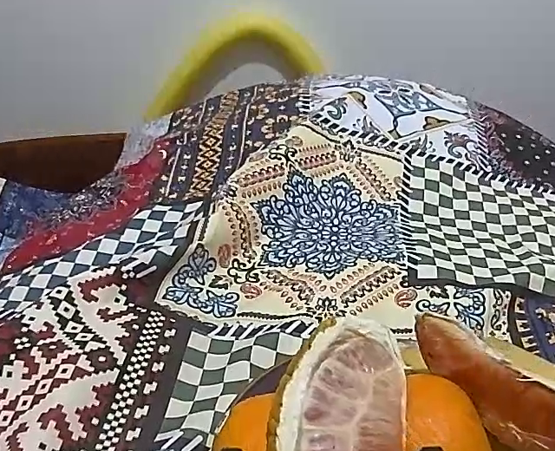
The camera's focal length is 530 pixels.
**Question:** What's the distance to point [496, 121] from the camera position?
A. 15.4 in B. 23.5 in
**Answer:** B

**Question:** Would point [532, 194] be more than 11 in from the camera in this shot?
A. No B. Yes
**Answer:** B

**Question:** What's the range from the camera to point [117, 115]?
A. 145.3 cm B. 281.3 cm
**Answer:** A

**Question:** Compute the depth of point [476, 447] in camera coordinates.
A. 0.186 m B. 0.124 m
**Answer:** A

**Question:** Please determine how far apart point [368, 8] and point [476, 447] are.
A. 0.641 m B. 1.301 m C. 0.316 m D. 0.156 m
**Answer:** B

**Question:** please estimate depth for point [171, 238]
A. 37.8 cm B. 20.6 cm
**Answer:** A

